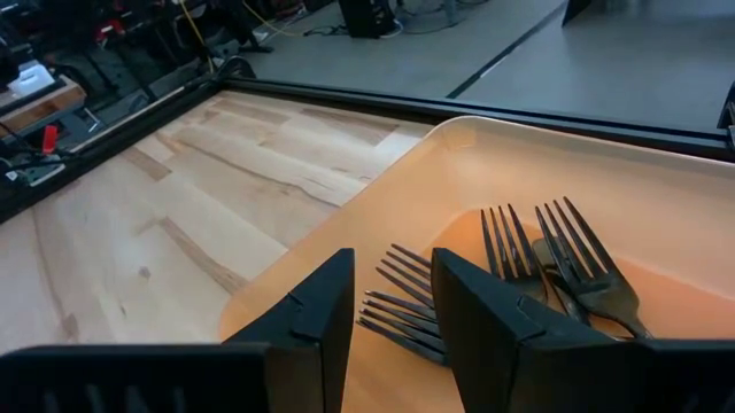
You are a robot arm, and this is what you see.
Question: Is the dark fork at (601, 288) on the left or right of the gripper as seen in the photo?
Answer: Right for the dark fork at (601, 288).

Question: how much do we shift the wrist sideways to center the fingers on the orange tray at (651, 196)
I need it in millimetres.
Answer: Should be 123 millimetres right.

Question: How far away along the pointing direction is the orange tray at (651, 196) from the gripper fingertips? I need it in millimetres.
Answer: Around 68 millimetres to go.

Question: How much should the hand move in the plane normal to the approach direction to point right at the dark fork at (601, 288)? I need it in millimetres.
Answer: It's 104 millimetres right and 47 millimetres down.

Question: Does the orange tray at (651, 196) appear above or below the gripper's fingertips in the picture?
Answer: The orange tray at (651, 196) appears above the gripper's fingertips in the picture.

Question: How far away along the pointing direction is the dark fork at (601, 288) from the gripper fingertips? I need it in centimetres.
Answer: Approximately 6.0 centimetres.

